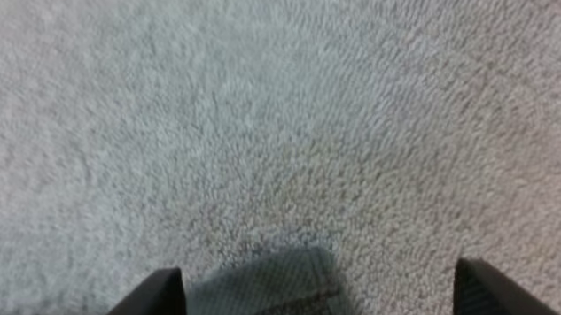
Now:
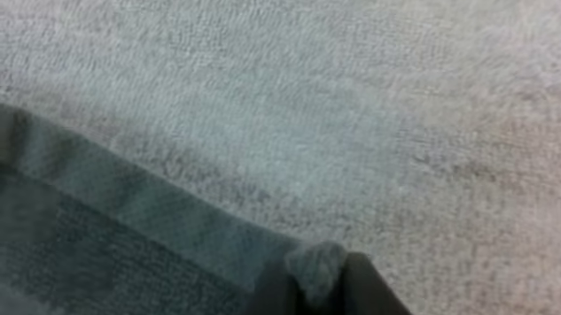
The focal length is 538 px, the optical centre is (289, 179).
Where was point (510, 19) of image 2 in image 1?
out of view
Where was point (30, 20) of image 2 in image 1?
out of view
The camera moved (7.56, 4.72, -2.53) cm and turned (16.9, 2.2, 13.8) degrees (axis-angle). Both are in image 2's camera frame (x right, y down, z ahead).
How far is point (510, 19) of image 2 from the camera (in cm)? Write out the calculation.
In image 1: out of view, so can't triangulate
Estimated depth ≈ 22.4 cm
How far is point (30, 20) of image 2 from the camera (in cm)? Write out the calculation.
In image 1: out of view, so can't triangulate
Estimated depth ≈ 24.2 cm
